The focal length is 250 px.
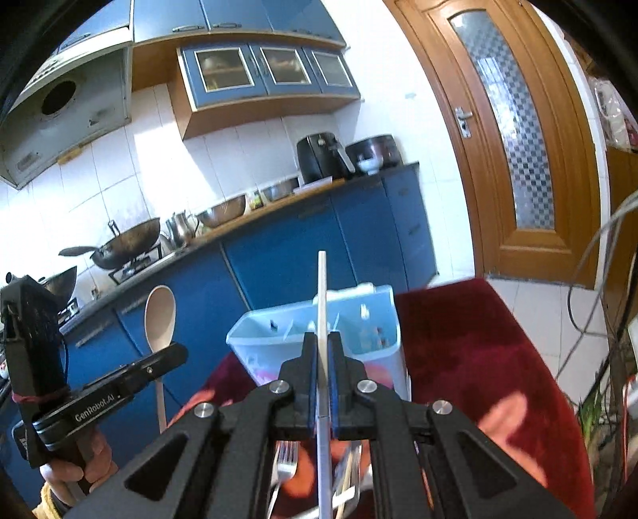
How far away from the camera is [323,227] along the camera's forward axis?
92.7 centimetres

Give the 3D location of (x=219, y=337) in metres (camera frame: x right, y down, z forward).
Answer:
(-0.312, 0.188, 0.704)

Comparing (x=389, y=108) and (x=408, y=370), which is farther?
(x=389, y=108)

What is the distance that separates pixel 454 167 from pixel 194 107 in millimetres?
1372

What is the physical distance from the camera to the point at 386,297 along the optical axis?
9.81 inches

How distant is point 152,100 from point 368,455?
157.3 cm

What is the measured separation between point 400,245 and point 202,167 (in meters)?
1.125

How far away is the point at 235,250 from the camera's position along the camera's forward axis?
71.8cm

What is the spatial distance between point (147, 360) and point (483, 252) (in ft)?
5.336

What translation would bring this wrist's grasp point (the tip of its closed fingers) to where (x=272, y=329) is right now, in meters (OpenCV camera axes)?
(-0.064, 0.033, 0.186)

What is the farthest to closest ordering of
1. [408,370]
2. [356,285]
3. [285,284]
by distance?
[356,285], [285,284], [408,370]

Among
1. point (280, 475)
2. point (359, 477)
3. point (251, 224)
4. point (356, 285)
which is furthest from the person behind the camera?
point (356, 285)

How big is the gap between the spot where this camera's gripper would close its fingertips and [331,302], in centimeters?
14.9

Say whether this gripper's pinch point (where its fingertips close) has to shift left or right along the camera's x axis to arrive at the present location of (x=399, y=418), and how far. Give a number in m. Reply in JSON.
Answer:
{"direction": "right", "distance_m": 0.022}

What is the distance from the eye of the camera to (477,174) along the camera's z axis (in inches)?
42.38

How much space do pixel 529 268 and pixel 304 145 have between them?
1.479 metres

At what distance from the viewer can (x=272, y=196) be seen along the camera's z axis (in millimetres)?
1141

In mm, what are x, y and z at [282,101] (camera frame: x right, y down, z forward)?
(-196, -913, 1025)

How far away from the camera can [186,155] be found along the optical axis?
3.261 ft

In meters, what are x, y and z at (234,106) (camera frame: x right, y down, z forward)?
(-0.388, -0.777, 0.869)

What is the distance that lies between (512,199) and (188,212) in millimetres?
1707

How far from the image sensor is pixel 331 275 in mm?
975

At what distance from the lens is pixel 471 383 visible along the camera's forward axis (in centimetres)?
24.2

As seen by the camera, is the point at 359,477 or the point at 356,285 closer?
the point at 359,477

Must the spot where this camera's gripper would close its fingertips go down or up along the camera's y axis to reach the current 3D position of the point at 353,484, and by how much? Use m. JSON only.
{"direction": "down", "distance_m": 0.167}

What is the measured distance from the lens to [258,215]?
73.1cm
